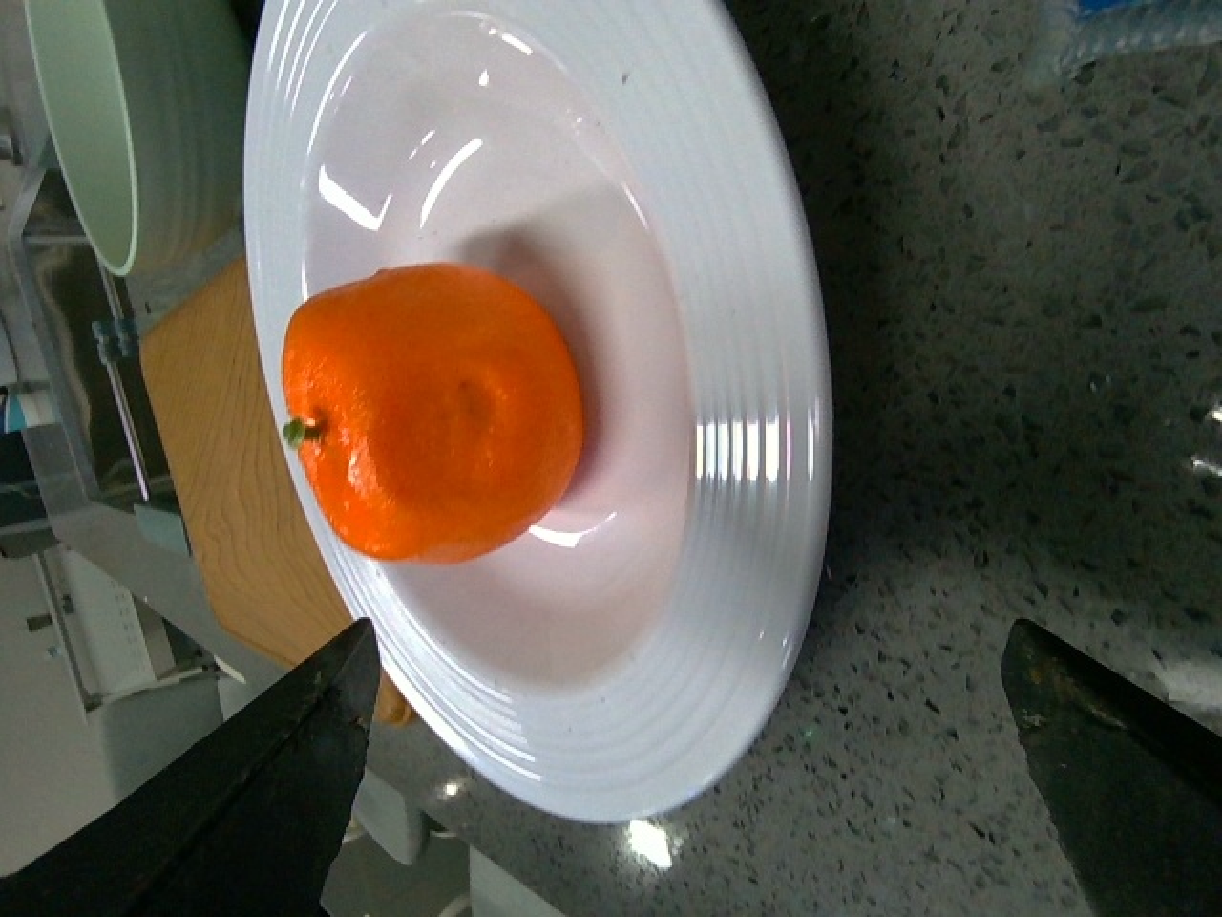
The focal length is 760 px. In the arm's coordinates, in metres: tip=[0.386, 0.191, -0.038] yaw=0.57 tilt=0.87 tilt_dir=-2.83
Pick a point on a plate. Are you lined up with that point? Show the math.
Plate: pixel (764, 461)
Where the gripper would land if lowered straight down: (793, 579)
Error right in the picture ≈ -0.008 m
Error up in the picture ≈ 0.017 m
Picture right, in the arm's axes = (cos(yaw), sin(yaw)) = (cos(0.57), sin(0.57)) = (0.842, 0.540)
Picture up, in the arm's axes = (-sin(yaw), cos(yaw)) = (-0.540, 0.842)
Move = error right × picture right + error up × picture up = -0.008 × (0.842, 0.540) + 0.017 × (-0.540, 0.842) = (-0.016, 0.010) m
Target = tip + move = (0.386, 0.191) + (-0.016, 0.010) = (0.370, 0.201) m
Distance to move = √((-0.016)² + 0.010²) = 0.019 m
Lined up (within 0.02 m)? 0.019 < 0.02, so yes
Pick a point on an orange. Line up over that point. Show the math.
Orange: pixel (436, 409)
Where the gripper would land if lowered straight down: (793, 579)
Error right in the picture ≈ -0.078 m
Error up in the picture ≈ 0.013 m
Picture right, in the arm's axes = (cos(yaw), sin(yaw)) = (cos(0.57), sin(0.57)) = (0.842, 0.540)
Picture up, in the arm's axes = (-sin(yaw), cos(yaw)) = (-0.540, 0.842)
Move = error right × picture right + error up × picture up = -0.078 × (0.842, 0.540) + 0.013 × (-0.540, 0.842) = (-0.073, -0.031) m
Target = tip + move = (0.386, 0.191) + (-0.073, -0.031) = (0.313, 0.160) m
Distance to move = √((-0.073)² + (-0.031)²) = 0.079 m
Lined up before moving (within 0.02 m)? 0.079 ≥ 0.02, so no
